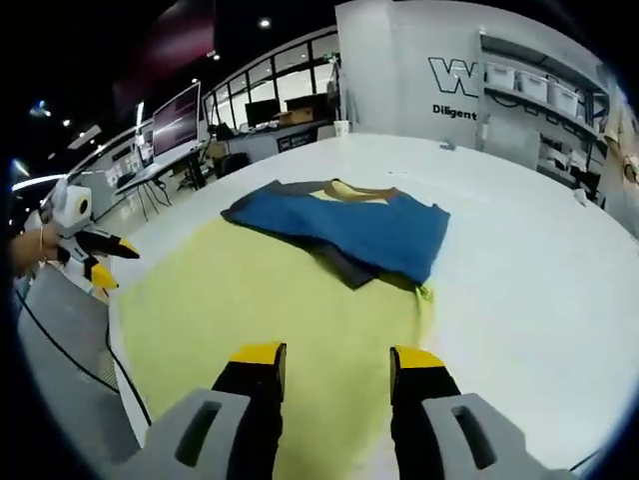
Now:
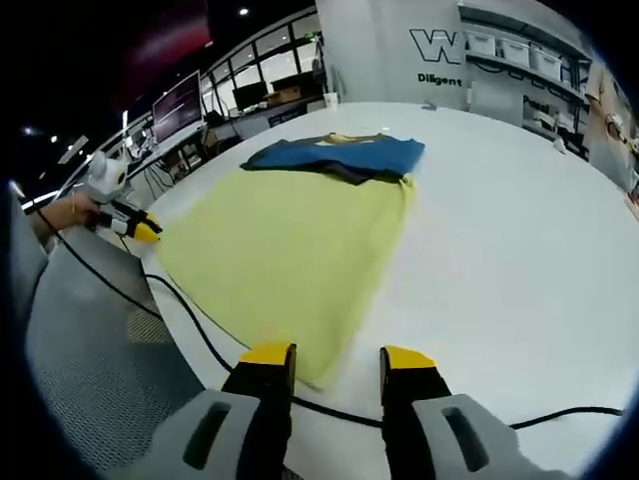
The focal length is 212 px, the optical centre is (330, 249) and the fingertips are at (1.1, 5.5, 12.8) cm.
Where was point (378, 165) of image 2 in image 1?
[389, 260]
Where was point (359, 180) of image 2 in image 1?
[360, 282]
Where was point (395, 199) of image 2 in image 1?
[407, 319]
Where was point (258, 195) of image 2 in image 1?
[232, 265]
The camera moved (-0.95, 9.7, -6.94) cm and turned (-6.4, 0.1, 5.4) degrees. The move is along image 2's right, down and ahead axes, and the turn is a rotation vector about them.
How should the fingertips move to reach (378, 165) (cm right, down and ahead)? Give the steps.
Same point in image 1: (389, 260)
Lens distortion: too large to triangulate
Estimated depth ≈ 27.1 cm
Right of the camera ≈ 6.7 cm
Down from the camera ≈ -11.7 cm
From the fingertips = (right, down, depth) - fingertips = (6.7, -11.7, 27.1) - (1.1, 5.5, 12.8) = (5.6, -17.2, 14.3) cm
If I closed now, would that point be between the fingertips? no
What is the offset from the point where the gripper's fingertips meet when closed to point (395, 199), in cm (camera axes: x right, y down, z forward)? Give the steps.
Same point in image 1: (407, 319)
Lens distortion: too large to triangulate
Estimated depth ≈ 23.0 cm
Right of the camera ≈ 7.5 cm
Down from the camera ≈ -5.8 cm
From the fingertips = (right, down, depth) - fingertips = (7.5, -5.8, 23.0) - (1.1, 5.5, 12.8) = (6.4, -11.3, 10.2) cm
If I closed now, would that point be between the fingertips? no
